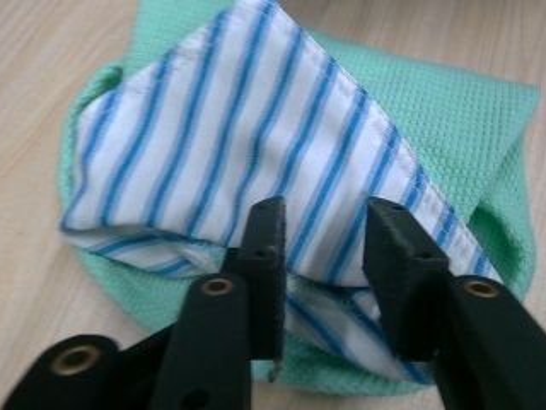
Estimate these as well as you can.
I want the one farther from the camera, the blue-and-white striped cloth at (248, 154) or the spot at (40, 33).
The spot at (40, 33).
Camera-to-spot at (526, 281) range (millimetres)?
104 millimeters.
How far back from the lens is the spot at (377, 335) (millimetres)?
92 millimeters.
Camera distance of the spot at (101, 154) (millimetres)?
112 millimeters.
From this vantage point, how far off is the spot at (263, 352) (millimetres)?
71 millimeters.
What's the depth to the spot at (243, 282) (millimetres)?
69 millimeters.
